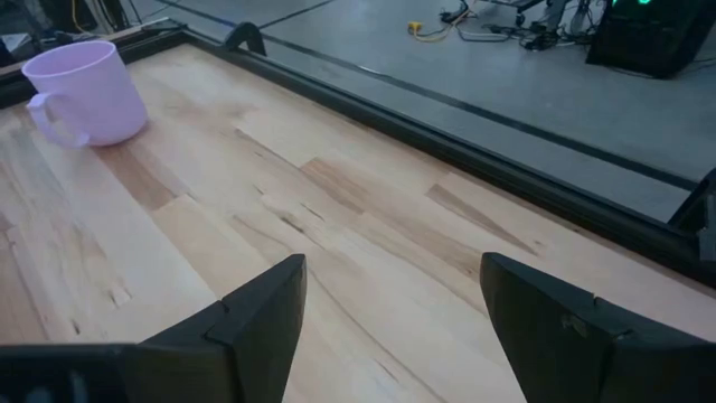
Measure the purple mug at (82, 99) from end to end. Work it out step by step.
True span ≈ 11.4 cm
Endpoints: (60, 47), (103, 146)
Apparent span = √((103 - 60)² + (146 - 47)²) = 108 px
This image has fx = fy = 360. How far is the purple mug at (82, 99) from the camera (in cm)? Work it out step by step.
Depth = focal length × true span / apparent span = 360 × 11.4 / 108 = 38.0 cm
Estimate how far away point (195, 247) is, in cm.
29.6
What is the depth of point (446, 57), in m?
2.474
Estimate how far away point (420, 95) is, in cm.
213.8
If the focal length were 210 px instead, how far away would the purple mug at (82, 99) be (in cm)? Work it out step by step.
Depth = focal length × true span / apparent span = 210 × 11.4 / 108 = 22.2 cm
